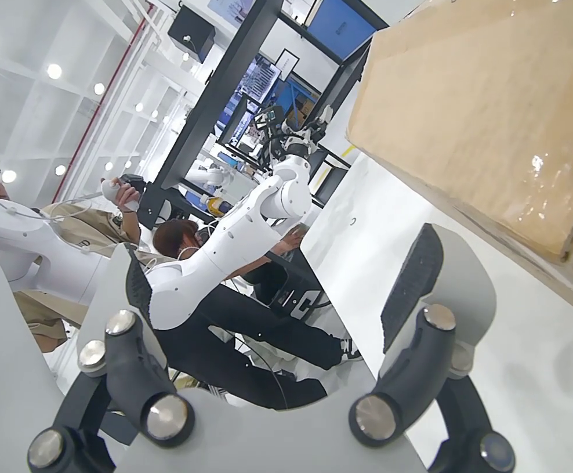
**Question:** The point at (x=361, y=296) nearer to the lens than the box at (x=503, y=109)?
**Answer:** Nope

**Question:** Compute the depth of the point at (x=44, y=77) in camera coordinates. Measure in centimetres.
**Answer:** Roughly 361.0 cm from the viewpoint.

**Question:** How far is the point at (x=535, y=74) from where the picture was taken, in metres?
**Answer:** It's 0.101 m away.

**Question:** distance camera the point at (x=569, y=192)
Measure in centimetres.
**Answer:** That's 8.4 cm.

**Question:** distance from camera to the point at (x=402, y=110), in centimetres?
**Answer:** Roughly 20.6 cm from the viewpoint.

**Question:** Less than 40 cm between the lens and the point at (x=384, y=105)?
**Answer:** Yep

